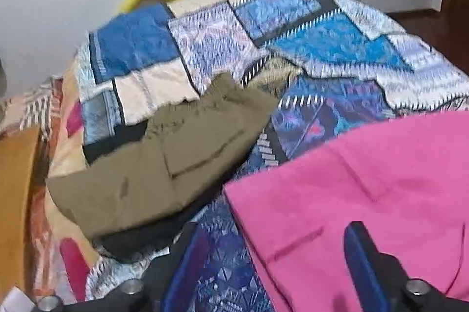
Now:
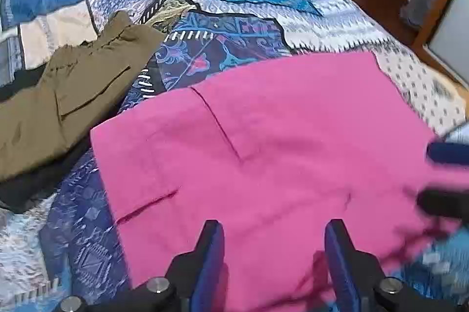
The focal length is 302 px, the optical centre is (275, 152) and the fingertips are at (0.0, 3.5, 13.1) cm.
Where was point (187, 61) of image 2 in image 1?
[303, 127]
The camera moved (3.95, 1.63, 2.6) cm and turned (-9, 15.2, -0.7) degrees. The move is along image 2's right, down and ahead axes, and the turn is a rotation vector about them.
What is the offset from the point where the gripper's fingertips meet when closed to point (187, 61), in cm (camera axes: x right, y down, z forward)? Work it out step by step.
Same point in image 1: (303, 127)
Lens distortion: too large to triangulate
Depth by eye ≈ 32.7 cm
Right of the camera ≈ -10.2 cm
Down from the camera ≈ -10.5 cm
From the fingertips = (right, down, depth) - fingertips = (-10.2, -10.5, 32.7) - (0.0, 3.5, 13.1) = (-10.2, -14.0, 19.6) cm
Between the fingers? no
